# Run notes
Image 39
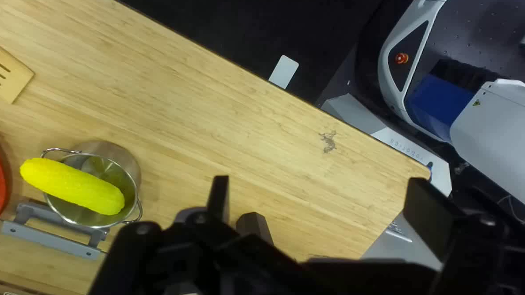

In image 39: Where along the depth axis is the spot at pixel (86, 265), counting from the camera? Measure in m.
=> 0.562
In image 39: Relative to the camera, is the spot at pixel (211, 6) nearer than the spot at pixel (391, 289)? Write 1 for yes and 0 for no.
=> 0
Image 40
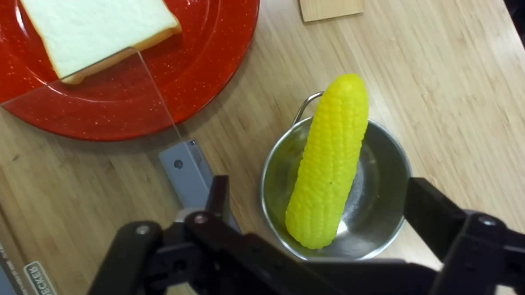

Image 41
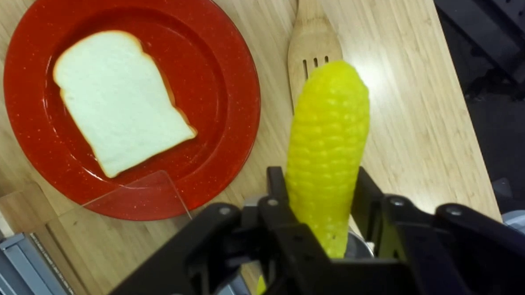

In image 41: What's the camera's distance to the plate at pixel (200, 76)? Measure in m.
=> 0.344
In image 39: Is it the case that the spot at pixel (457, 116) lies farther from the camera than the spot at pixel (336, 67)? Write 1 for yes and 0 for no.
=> 0
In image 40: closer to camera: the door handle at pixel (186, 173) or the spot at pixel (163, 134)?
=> door handle at pixel (186, 173)
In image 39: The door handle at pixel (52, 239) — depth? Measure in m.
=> 0.460
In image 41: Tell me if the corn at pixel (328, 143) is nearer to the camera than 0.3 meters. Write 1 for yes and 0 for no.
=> 1
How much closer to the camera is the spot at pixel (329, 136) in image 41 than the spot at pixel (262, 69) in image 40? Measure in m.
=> 0.158
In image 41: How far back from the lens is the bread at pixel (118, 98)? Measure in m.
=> 0.329
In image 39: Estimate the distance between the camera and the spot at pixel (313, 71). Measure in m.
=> 1.382
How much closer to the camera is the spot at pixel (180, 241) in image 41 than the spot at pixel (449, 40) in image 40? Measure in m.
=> 0.204
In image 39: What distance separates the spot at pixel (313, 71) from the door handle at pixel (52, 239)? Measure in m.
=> 1.150
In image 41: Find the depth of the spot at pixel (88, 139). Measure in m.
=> 0.340
